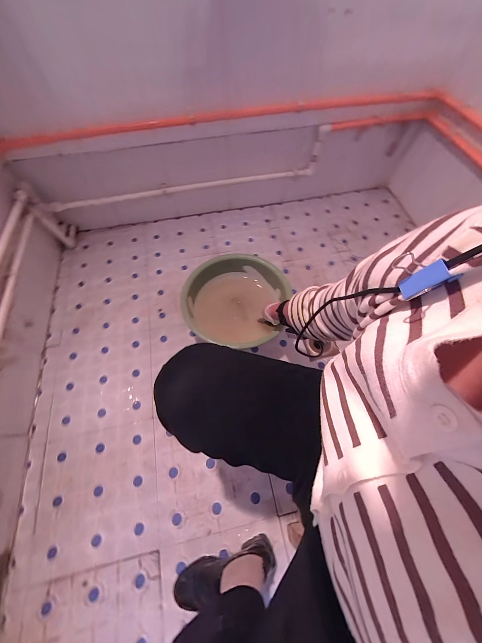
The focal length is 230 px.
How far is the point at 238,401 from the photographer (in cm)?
36.1

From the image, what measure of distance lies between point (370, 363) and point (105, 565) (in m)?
0.798

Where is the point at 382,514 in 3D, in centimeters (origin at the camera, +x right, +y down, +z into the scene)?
(9.7, 13.2, 15.8)

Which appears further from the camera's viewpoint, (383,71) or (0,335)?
(383,71)

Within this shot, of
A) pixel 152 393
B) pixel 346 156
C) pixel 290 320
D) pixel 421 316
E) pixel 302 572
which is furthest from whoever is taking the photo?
pixel 346 156

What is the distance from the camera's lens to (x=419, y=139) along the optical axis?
1012mm

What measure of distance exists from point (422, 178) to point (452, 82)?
352 millimetres

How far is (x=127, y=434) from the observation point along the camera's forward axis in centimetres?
67.8

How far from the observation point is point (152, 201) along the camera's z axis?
3.177ft

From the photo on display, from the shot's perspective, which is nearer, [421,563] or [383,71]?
[421,563]

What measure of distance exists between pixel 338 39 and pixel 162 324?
1006 mm

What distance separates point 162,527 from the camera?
59.1 centimetres

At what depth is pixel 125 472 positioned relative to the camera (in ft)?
2.083

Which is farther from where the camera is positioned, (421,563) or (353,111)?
(353,111)

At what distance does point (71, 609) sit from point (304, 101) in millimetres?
1525

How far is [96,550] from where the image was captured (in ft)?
1.866

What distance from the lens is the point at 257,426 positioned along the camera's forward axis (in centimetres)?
34.7

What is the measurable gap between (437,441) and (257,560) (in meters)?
0.601

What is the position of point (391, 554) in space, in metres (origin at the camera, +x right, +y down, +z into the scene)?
(0.093, 0.144, 0.142)

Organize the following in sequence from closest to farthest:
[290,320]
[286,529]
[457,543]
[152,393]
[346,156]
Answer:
[457,543], [290,320], [286,529], [152,393], [346,156]

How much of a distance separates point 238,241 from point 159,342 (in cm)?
55.7

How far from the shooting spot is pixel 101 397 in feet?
2.394

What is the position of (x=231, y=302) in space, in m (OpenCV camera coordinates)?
(-0.034, -0.069, 0.859)
